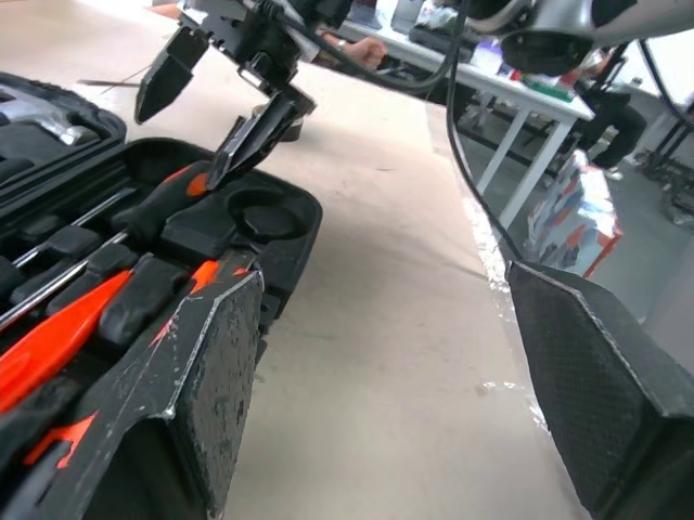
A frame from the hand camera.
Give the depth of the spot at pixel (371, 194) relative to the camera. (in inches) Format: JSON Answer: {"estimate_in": 15.2}
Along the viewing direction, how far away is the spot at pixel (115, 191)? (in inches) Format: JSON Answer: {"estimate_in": 10.1}
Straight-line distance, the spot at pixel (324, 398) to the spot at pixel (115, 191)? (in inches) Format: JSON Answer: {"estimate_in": 7.0}
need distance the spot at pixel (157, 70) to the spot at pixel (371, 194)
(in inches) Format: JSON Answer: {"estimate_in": 7.6}
